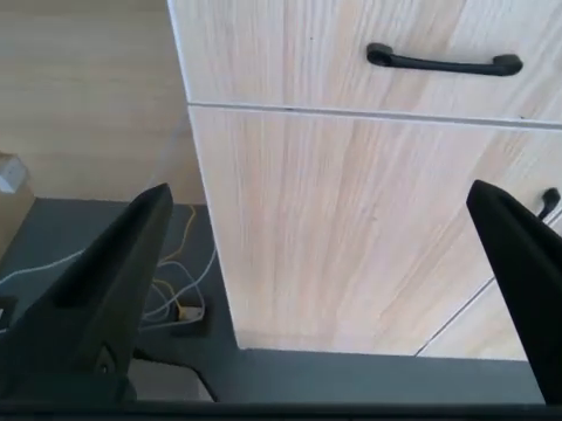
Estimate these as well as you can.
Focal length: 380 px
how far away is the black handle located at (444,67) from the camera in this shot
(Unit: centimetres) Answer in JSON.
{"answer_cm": 32}

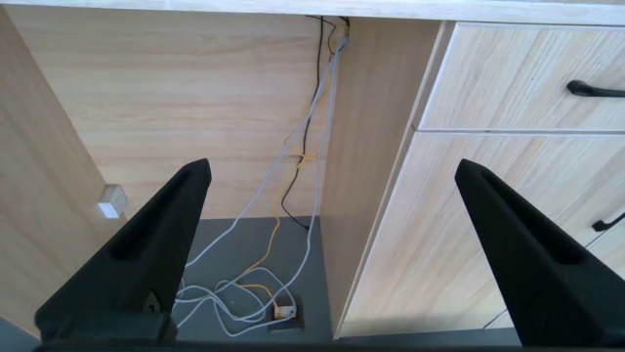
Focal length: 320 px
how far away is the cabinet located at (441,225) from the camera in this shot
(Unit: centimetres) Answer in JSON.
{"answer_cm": 55}

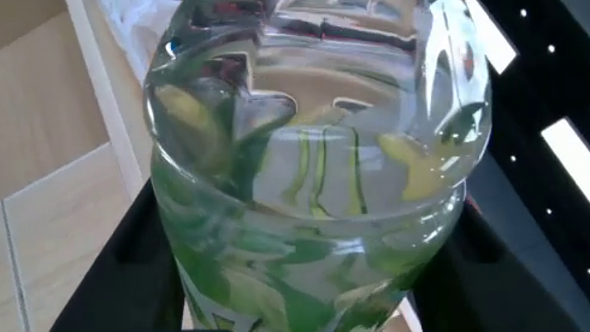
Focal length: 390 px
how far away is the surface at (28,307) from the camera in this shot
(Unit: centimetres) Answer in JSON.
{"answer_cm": 34}

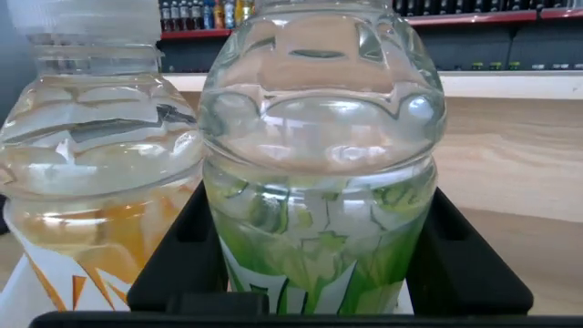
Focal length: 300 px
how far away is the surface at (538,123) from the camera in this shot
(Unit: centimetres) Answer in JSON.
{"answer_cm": 35}

